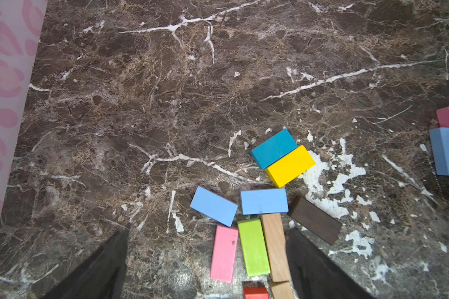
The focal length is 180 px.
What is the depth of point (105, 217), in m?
0.26
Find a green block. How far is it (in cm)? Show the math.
Position in the image: (253, 246)
Edges: (242, 249), (265, 245)
Span in the image = √((265 - 242)² + (249 - 245)²) = 23 px
True span ≈ 3.0 cm
Depth = focal length × true span / span in the image = 180 × 3.0 / 23 = 23.5 cm
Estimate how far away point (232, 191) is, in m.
0.26
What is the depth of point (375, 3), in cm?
30.5
